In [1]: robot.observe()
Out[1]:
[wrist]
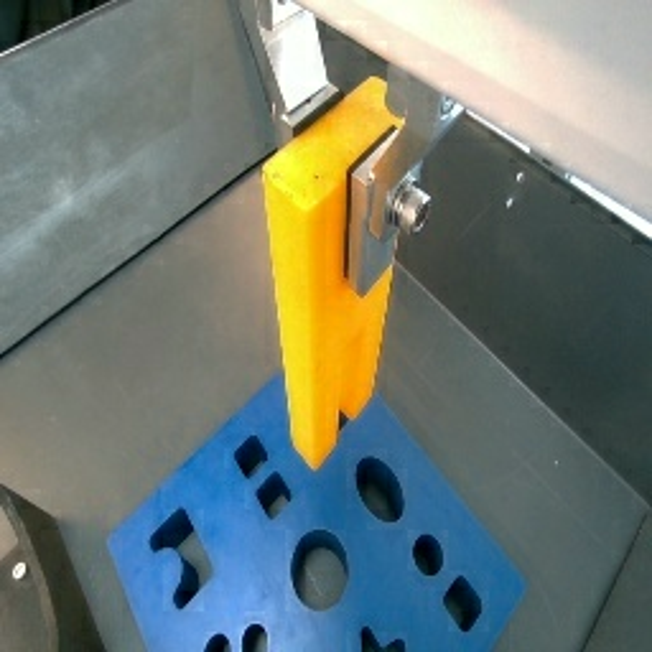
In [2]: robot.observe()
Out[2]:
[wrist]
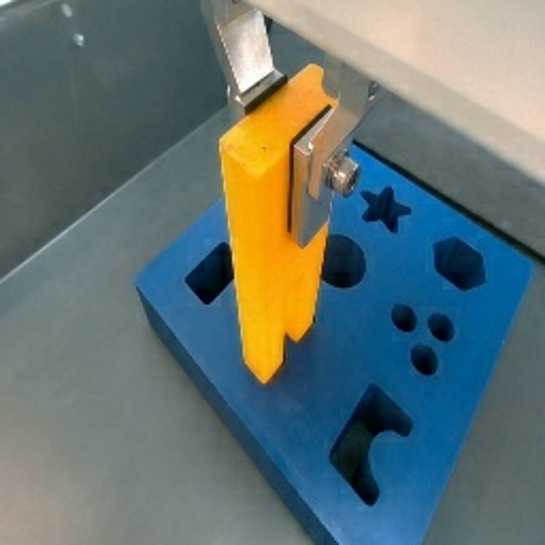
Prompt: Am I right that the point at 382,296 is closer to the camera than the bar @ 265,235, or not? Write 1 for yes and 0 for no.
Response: 0

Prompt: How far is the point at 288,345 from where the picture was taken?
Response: 232 mm

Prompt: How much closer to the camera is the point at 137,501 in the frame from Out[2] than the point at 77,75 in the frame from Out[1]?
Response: 236 mm

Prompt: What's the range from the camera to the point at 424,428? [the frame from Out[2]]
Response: 204 mm

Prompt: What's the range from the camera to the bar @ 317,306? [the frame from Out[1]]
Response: 142 mm

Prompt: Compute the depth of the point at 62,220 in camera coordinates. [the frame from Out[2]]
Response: 347 mm

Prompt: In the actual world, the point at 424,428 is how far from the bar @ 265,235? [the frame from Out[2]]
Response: 148 mm

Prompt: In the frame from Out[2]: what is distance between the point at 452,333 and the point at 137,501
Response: 241 mm

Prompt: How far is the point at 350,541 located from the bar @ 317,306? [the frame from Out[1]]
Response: 209 mm

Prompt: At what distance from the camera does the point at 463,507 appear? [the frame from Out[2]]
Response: 228 mm

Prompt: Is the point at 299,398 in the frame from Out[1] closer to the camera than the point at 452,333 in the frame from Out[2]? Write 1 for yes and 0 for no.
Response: 1

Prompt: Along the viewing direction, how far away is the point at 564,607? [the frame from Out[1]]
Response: 325 mm

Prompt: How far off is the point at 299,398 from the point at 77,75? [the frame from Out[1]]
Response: 464 mm

